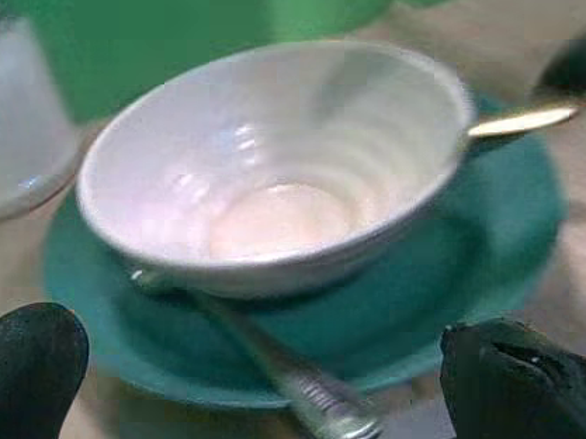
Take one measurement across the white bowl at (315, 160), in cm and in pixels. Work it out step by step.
Physical size: about 14.5 cm
Endpoints: (84, 219), (471, 122)
Size in the image = sqrt((471 - 84)^2 + (219 - 122)^2) = 399 px
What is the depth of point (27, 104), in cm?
32.8
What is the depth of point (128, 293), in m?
0.254
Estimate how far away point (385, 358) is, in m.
0.203
